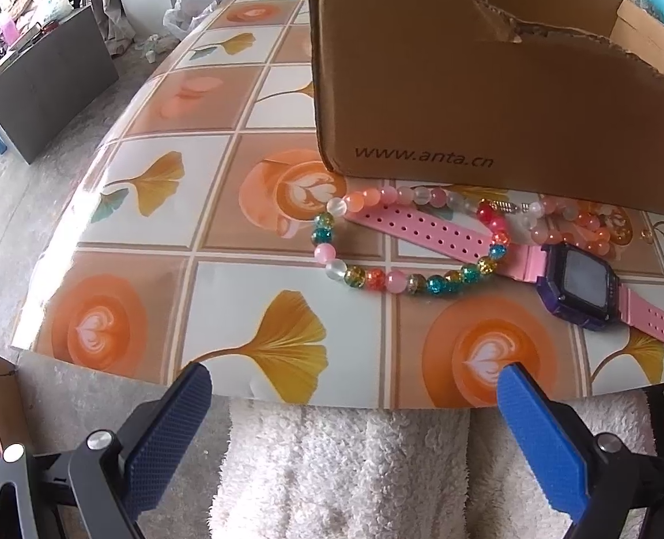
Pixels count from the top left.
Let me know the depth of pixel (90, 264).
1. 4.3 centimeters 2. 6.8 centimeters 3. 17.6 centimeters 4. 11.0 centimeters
3

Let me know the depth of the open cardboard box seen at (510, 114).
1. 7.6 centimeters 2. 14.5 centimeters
2

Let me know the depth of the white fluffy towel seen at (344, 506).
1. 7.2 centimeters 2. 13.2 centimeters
2

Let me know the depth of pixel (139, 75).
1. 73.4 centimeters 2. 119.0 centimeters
2

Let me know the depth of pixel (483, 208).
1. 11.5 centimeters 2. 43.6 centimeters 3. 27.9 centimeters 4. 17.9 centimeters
4

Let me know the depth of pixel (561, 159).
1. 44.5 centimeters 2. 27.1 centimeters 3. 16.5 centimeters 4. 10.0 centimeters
3

